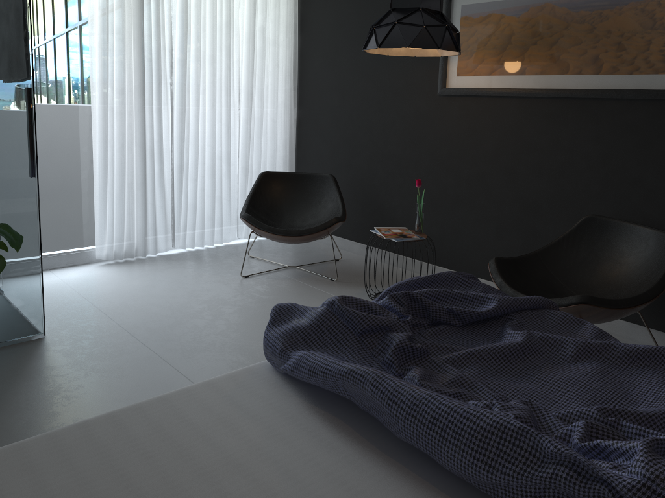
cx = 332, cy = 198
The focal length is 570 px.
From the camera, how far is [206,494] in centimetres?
120

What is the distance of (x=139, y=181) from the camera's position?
4.37 m

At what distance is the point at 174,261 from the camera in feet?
14.4

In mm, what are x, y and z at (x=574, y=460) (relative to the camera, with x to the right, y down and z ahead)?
(436, 473, 1033)

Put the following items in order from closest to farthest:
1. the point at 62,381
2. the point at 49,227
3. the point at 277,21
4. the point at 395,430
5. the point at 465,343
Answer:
the point at 395,430 → the point at 465,343 → the point at 62,381 → the point at 49,227 → the point at 277,21

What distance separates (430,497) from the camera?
122 cm

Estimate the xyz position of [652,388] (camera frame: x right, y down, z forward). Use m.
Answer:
(0.86, 0.51, 1.53)

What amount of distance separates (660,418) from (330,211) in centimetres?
316

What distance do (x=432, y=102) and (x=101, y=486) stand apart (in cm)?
340

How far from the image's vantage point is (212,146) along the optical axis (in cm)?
471

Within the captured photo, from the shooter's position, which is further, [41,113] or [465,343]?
[41,113]

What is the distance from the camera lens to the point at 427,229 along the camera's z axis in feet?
13.9

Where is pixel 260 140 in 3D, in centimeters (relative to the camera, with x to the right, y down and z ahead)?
(-63, -50, 501)

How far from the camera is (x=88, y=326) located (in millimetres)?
3119

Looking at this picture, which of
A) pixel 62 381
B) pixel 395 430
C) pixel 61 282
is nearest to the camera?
pixel 395 430

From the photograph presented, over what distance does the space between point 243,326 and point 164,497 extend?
6.64 ft

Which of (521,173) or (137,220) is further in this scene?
(137,220)

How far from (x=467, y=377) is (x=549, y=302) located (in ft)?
1.89

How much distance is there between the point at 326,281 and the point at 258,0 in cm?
247

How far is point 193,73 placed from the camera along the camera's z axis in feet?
14.9

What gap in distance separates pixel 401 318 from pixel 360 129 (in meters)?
3.02

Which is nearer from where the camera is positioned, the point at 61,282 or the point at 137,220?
the point at 61,282

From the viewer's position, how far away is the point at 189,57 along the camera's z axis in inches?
176
